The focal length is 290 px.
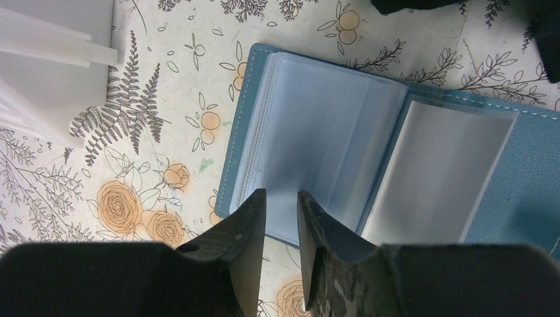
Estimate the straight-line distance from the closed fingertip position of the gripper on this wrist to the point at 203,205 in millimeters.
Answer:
61

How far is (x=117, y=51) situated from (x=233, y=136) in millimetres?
98

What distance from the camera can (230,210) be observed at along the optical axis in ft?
0.560

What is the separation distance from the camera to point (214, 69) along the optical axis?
0.547 feet

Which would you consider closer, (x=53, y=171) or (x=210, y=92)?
(x=210, y=92)

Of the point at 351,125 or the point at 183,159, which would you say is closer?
the point at 351,125

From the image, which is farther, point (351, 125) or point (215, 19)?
point (215, 19)

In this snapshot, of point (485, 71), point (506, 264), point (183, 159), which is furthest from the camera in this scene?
point (183, 159)

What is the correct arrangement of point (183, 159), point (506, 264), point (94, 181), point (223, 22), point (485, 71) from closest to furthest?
point (506, 264)
point (485, 71)
point (223, 22)
point (183, 159)
point (94, 181)

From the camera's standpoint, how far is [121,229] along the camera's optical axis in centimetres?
20.4

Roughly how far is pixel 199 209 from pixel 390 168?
11.9 centimetres

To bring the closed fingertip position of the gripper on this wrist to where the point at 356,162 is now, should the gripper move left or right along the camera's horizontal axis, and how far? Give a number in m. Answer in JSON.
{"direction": "right", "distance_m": 0.037}

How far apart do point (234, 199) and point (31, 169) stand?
0.178 m

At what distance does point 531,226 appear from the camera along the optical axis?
0.130m

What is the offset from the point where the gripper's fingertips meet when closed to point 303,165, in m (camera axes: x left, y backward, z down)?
(-0.012, 0.001, -0.016)

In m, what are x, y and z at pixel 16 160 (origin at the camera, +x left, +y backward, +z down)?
(0.212, -0.225, -0.001)

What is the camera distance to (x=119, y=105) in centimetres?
19.0

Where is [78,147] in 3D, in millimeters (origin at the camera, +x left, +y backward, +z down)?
(148, -205, -10)

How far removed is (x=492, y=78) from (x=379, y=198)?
0.075m

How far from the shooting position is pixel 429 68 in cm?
13.6

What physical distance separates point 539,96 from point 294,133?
111 mm

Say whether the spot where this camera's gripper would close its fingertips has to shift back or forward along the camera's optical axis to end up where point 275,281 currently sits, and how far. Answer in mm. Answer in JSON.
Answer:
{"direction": "forward", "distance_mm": 27}

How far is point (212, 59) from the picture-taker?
6.55 inches

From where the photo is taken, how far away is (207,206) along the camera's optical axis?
18.2cm

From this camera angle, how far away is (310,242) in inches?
3.61

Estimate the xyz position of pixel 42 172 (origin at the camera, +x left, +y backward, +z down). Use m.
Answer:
(0.186, -0.219, 0.008)
